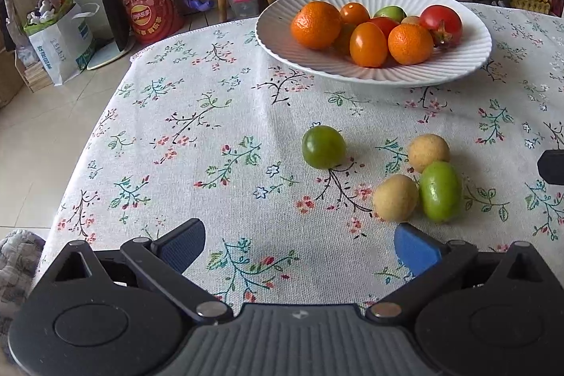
**Seen from the reverse side of a transparent slide of this photo, which side of the round green fruit at 323,147 is the oval green fruit at 440,191 on: right or left?
A: right
B: left**
B

**Which side of the oval green fruit at 440,191 is the inner side, facing the round green fruit at 323,147, in the image, right or left?
A: left
B: right**
A

